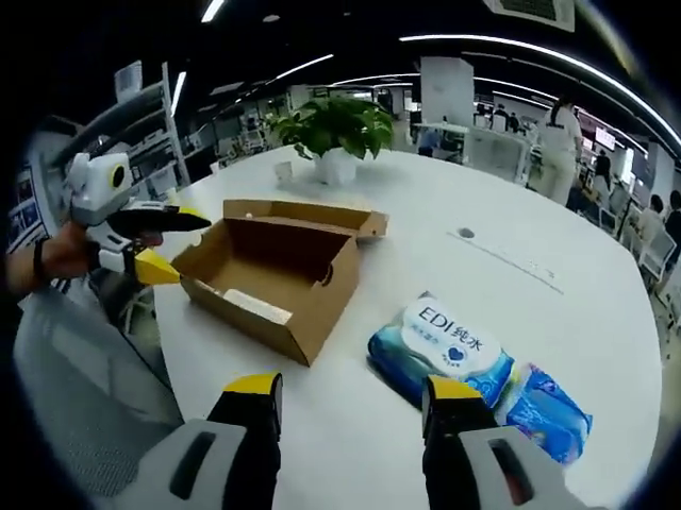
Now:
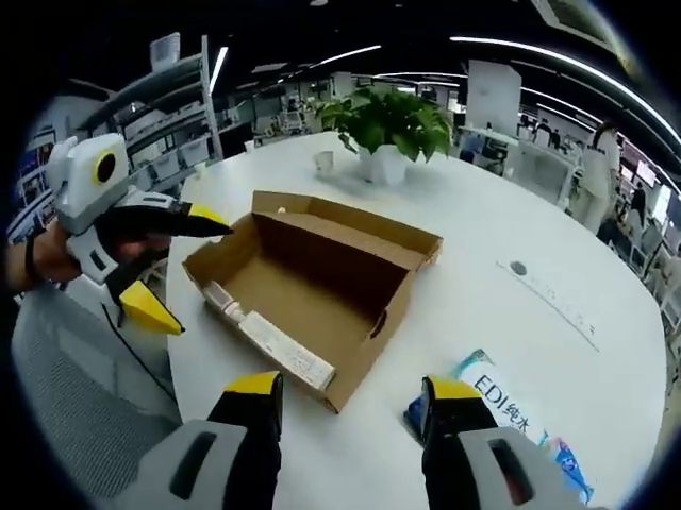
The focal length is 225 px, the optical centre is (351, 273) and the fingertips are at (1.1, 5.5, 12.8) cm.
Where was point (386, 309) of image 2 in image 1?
[332, 264]
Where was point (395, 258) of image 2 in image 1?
[341, 231]
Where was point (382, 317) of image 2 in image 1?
[330, 271]
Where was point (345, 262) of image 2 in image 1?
[302, 243]
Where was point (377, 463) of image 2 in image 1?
[349, 408]
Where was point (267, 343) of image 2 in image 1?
[241, 304]
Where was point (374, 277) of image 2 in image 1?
[326, 250]
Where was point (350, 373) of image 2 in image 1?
[310, 316]
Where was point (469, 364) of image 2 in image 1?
[413, 301]
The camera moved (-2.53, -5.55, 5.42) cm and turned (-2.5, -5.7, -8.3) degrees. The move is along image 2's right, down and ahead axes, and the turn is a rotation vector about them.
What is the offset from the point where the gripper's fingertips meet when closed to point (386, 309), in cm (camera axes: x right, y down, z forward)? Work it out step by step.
Same point in image 1: (332, 264)
Lens distortion: small
With the camera's turn undone = (332, 264) rotated by (2.5, 5.7, 8.3) degrees = (357, 253)
Shift in y = 253 - 309 = -56 px
Pixels from centre = 253 - 273 = -20 px
Depth = (focal length * move down - pixels from centre * move ahead) / shift = (225 * (-5.55) - (-20) * 5.42) / (-56) = (-1248.75 - (-108.4)) / (-56) = -1140.35 / (-56) = 20.4 cm
Right of the camera = (x - centre x) * depth / focal length = (386 - 351) * 20.4 / 225 = 3.2 cm
Down from the camera = (y - centre y) * depth / focal length = (309 - 273) * 20.4 / 225 = 3.3 cm
Offset = (right, down, depth) - fingertips = (3.2, 3.3, 20.4) - (1.1, 5.5, 12.8) = (2.1, -2.2, 7.6) cm
Between the fingers? no
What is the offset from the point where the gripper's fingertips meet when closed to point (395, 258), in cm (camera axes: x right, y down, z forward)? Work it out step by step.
Same point in image 1: (341, 231)
Lens distortion: small
With the camera's turn undone = (341, 231) rotated by (2.5, 5.7, 8.3) degrees = (370, 221)
Shift in y = 221 - 258 = -37 px
Pixels from centre = 221 - 273 = -52 px
Depth = (focal length * move down - pixels from centre * move ahead) / shift = (225 * (-5.55) - (-52) * 5.42) / (-37) = (-1248.75 - (-281.84)) / (-37) = -966.91 / (-37) = 26.1 cm
Right of the camera = (x - centre x) * depth / focal length = (395 - 351) * 26.1 / 225 = 5.1 cm
Down from the camera = (y - centre y) * depth / focal length = (258 - 273) * 26.1 / 225 = -1.7 cm
Offset = (right, down, depth) - fingertips = (5.1, -1.7, 26.1) - (1.1, 5.5, 12.8) = (4.0, -7.2, 13.3) cm
Between the fingers? no
